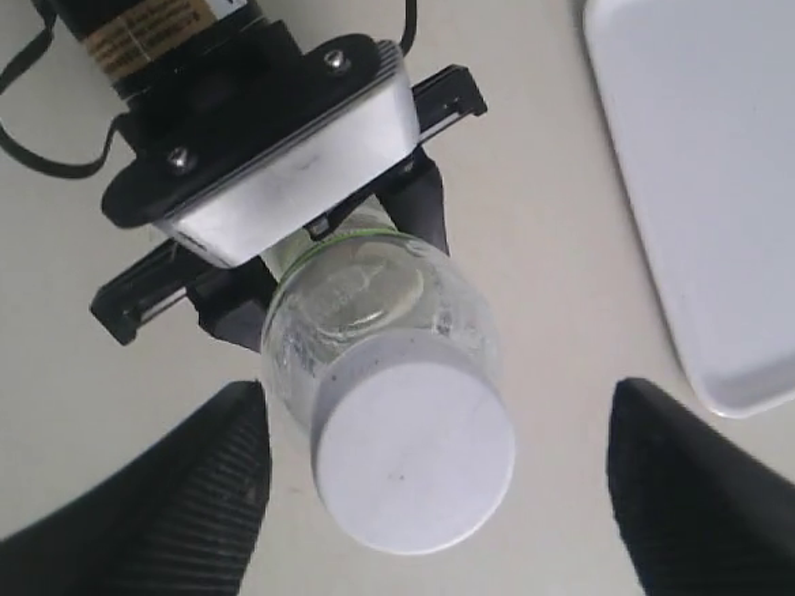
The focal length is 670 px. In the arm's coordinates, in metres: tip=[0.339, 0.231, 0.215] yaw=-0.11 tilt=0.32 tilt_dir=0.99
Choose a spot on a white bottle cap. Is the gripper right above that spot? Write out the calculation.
White bottle cap: pixel (413, 460)
Where the gripper would land: (438, 421)
Offset right in the picture ~ -0.005 m
Offset up in the picture ~ -0.008 m
Picture right, in the arm's axes = (cos(yaw), sin(yaw)) = (cos(-0.11), sin(-0.11)) = (0.994, -0.110)
Picture up, in the arm's axes = (-sin(yaw), cos(yaw)) = (0.110, 0.994)
Move = offset right * picture right + offset up * picture up = -0.005 * (0.994, -0.110) + (-0.008) * (0.110, 0.994) = (-0.006, -0.007) m
Goal = tip + move = (0.339, 0.231) + (-0.006, -0.007) = (0.333, 0.224) m
Distance to move = sqrt((-0.006)**2 + (-0.007)**2) = 0.009 m
Lined up (within 0.02 m)? 0.009 < 0.02, so yes
